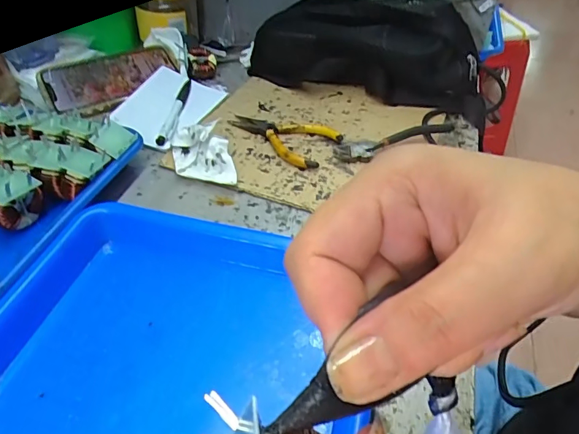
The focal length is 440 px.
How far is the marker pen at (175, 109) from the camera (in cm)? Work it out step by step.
Edges: (191, 78), (158, 146)
True span across the view ≈ 8.7 cm
Span in the image = √((191 − 158)² + (146 − 78)²) = 76 px
Distance from the camera = focal length × true span / span in the image = 440 × 8.7 / 76 = 50.4 cm
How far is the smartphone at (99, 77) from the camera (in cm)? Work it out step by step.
Edges: (42, 97), (177, 68)
True span across the view ≈ 17.3 cm
Span in the image = √((177 − 42)² + (97 − 68)²) = 138 px
Distance from the camera = focal length × true span / span in the image = 440 × 17.3 / 138 = 55.2 cm
